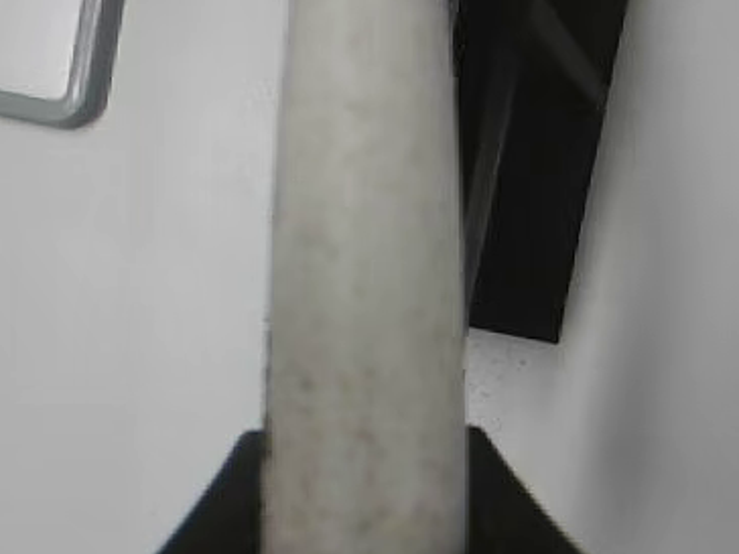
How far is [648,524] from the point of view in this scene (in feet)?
1.08

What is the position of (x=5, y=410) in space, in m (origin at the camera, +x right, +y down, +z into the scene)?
(-0.129, 0.047, 0.354)

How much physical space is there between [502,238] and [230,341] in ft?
0.33

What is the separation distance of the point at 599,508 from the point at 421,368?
260 millimetres

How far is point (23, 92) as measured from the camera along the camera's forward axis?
13.52 inches

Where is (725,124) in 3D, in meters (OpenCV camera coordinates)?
(0.115, -0.049, 0.322)

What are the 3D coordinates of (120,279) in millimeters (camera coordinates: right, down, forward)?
(-86, 1, 347)

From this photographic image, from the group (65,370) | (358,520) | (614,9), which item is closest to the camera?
(358,520)

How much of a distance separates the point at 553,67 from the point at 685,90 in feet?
0.30

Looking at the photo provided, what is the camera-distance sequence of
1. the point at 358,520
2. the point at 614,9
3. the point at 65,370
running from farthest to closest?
the point at 65,370
the point at 614,9
the point at 358,520

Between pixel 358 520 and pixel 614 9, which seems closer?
pixel 358 520

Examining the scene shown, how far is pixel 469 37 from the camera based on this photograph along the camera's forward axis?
201 millimetres

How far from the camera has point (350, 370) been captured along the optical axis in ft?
0.30

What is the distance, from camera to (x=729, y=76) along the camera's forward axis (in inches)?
12.67

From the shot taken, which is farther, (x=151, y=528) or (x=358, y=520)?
(x=151, y=528)

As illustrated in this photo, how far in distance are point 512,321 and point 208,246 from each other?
0.11 m

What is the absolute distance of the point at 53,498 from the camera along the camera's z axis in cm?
35.3

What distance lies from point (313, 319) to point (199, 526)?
2.3cm

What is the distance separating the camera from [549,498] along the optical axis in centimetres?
33.3

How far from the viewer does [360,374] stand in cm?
9.0

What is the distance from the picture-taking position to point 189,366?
34.6cm

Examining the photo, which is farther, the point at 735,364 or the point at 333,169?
the point at 735,364
